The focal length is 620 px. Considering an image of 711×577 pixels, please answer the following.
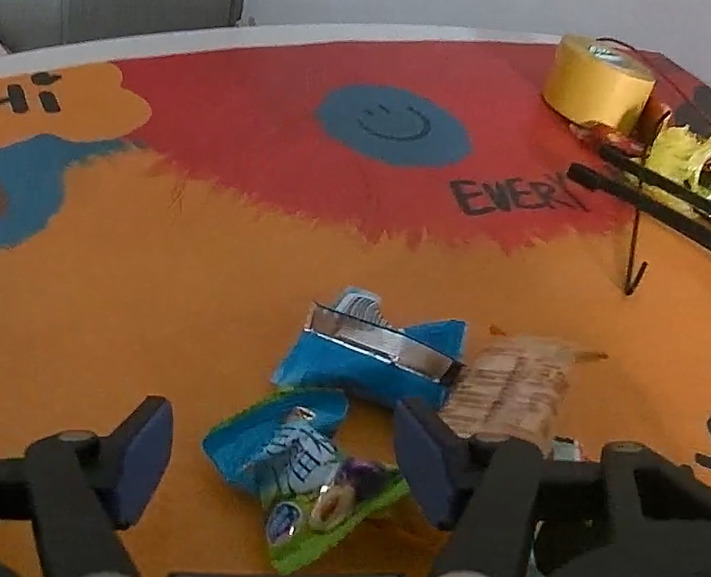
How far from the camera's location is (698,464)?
0.234 m

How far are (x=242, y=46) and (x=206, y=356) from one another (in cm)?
26.3

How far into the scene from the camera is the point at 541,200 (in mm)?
343

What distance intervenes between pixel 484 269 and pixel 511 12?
85.5cm

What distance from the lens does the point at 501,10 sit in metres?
0.985

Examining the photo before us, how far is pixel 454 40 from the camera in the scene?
0.493 m

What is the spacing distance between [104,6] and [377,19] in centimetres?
92.4

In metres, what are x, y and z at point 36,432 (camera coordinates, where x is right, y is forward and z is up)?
(-0.102, 0.176, -0.048)

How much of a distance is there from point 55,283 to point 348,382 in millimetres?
120

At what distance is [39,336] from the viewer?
20.1 cm

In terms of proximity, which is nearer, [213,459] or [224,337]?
[213,459]

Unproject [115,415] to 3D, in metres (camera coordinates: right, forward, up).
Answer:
(-0.079, 0.190, -0.043)

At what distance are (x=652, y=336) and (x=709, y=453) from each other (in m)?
0.069

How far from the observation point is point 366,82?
394 millimetres

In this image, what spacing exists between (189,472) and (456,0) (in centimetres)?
110.7

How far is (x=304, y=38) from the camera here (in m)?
0.427

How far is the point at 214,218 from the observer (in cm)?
26.7

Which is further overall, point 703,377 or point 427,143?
point 427,143

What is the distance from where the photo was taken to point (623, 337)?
0.911 ft

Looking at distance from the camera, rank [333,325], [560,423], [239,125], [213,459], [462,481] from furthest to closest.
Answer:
1. [239,125]
2. [560,423]
3. [333,325]
4. [213,459]
5. [462,481]

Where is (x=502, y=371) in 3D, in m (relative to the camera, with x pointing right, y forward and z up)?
(0.051, 0.208, -0.029)

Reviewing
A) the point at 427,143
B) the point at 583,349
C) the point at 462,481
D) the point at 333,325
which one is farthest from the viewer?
the point at 427,143

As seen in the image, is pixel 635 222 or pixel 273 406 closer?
pixel 273 406
